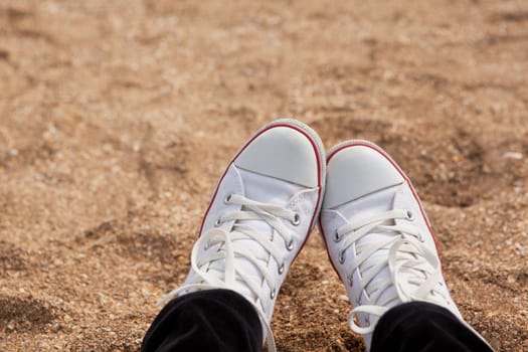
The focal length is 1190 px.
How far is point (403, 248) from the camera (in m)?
1.025
